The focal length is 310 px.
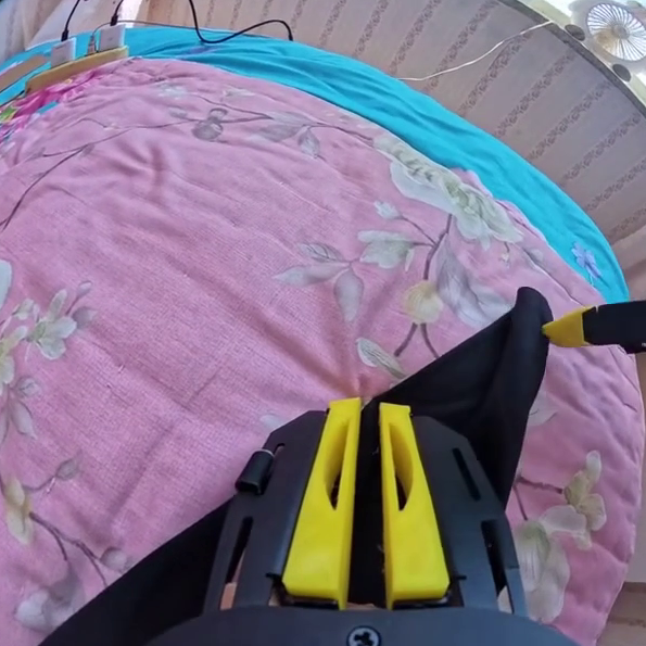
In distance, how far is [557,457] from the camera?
0.264 meters

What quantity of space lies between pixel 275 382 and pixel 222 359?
49 millimetres

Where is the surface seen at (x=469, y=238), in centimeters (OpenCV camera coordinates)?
(21.0, -13.5, 41.8)

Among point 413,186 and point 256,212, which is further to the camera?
point 413,186

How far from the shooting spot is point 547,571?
0.640 feet

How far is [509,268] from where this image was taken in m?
0.414

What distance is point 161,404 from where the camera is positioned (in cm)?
22.0

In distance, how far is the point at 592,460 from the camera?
0.270 meters

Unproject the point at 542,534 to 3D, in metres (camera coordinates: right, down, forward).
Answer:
(0.237, 0.222, 0.217)

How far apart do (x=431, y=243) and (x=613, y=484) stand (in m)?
0.439

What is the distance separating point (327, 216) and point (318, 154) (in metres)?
0.141

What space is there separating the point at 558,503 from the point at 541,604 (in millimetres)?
124

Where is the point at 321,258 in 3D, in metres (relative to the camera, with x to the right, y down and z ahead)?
(-0.002, -0.069, 0.331)

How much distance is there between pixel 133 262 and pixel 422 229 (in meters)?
0.341

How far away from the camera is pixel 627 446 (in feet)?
0.970

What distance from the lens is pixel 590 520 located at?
0.228m

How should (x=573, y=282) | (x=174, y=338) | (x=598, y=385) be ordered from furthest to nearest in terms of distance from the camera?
(x=573, y=282) > (x=598, y=385) > (x=174, y=338)

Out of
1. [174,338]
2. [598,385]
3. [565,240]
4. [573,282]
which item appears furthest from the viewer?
[565,240]

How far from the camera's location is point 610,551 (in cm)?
21.1

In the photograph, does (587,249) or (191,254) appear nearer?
(191,254)

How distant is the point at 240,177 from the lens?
1.197 ft

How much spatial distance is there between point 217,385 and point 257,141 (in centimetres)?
36.1

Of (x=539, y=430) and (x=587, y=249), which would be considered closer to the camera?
(x=539, y=430)
